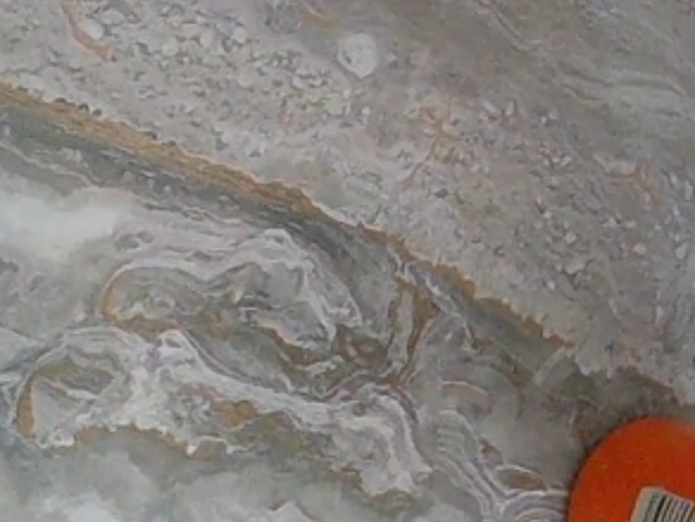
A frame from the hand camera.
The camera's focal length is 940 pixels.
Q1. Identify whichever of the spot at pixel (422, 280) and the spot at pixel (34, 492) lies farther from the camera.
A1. spot at pixel (422, 280)

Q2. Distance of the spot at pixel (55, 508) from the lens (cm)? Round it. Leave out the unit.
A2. 19

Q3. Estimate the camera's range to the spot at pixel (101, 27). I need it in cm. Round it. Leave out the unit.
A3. 18

